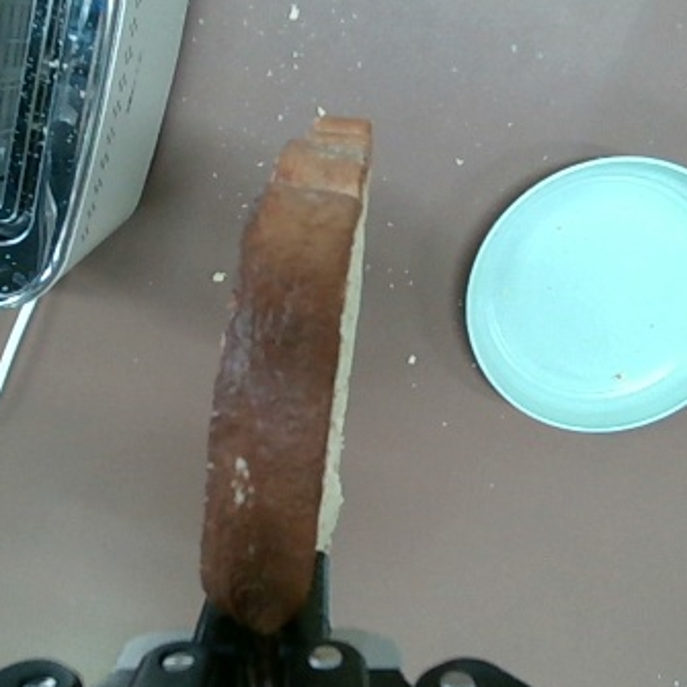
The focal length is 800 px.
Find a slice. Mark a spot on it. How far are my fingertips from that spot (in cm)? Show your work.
Where the fingertips would meet: at (270, 596), depth ≈ 16.4 cm
Slice: at (281, 368), depth ≈ 12.0 cm
Ahead = object depth - fingertip depth = 12.0 - 16.4 = -4.4 cm
Right of the fingertips ≈ 0.5 cm
Down from the fingertips ≈ -5.1 cm
Distance = sqrt(ahead^2 + right^2 + down^2) = sqrt((-4.4)^2 + 0.5^2 + (-5.1)^2) = 6.8 cm
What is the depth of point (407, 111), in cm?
52.6
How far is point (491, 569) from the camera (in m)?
0.63
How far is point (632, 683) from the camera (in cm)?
66.6
